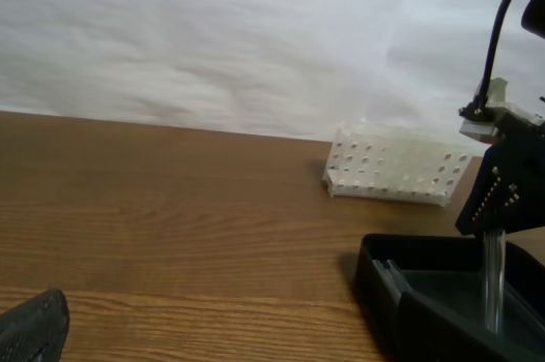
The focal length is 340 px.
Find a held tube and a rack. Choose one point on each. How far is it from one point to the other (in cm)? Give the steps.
Held tube: pixel (492, 279), depth ≈ 29.1 cm
Rack: pixel (398, 164), depth ≈ 46.4 cm
Gap across the image ≈ 11.2 cm
Depth gap = 46.4 − 29.1 = 17.3 cm
Total distance = √(gap across the image² + depth gap²) = √(11.2² + 17.3²) = 20.6 cm
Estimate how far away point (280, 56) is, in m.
0.561
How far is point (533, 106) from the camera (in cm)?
61.7
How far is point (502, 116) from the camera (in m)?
0.302
